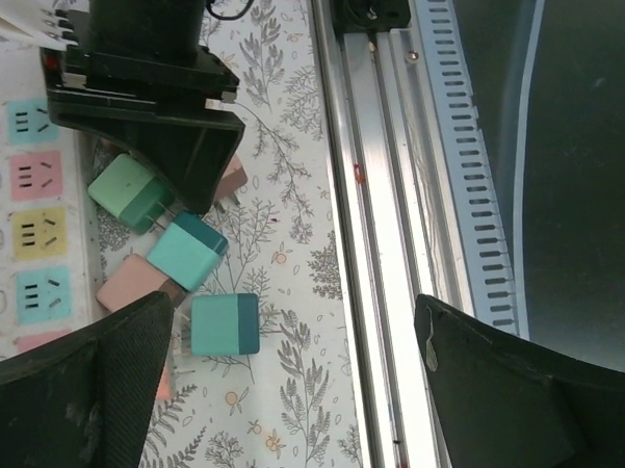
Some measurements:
Prompt: Suppose the teal cube plug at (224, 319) is pushed on its left side, camera view. Does it slide toward the white power strip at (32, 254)?
Response: no

Prompt: Which side of centre, left or right, is the only one the socket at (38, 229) is absent from?
Response: right

Prompt: Do you agree or disagree: the gripper isn't to the right of the teal cube plug in the wrist camera image.
Response: disagree

Prompt: If the socket switched sides relative to the gripper, would it end up on the camera's left?
Response: no

Prompt: If a printer prints this photo starting from its bottom edge, which of the socket or the teal cube plug gets printed first?
Response: the teal cube plug

